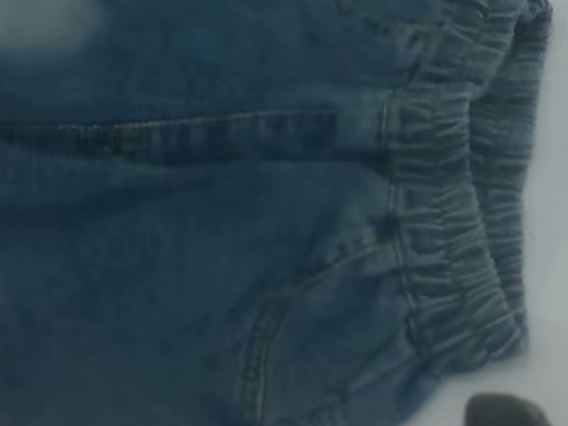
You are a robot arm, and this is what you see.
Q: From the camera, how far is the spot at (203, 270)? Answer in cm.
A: Approximately 52.0 centimetres.
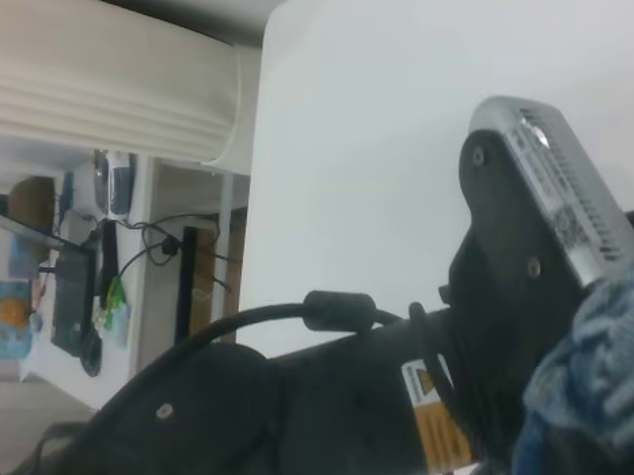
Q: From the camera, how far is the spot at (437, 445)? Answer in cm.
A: Approximately 26.6 centimetres.
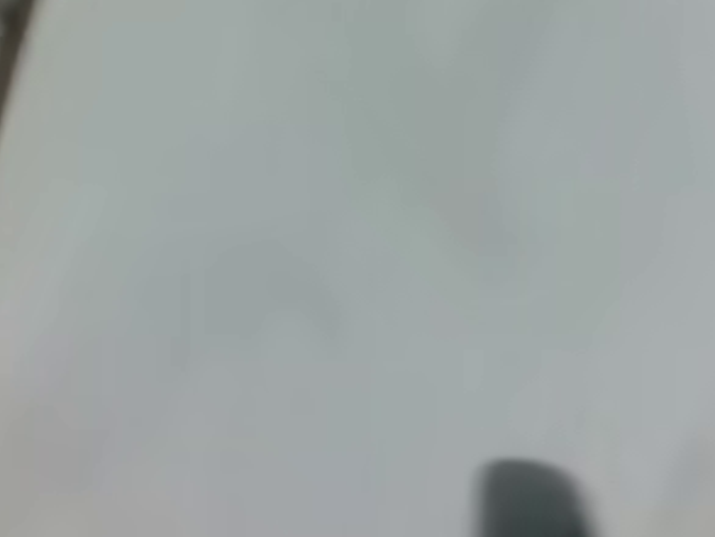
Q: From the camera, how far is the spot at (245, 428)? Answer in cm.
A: Approximately 49.6 centimetres.
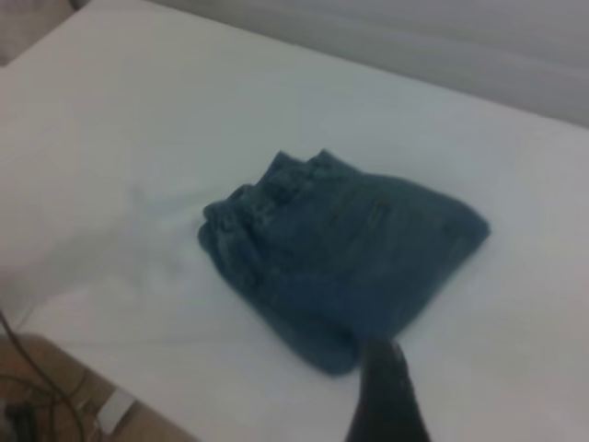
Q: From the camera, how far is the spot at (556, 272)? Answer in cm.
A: Approximately 61.5 centimetres.
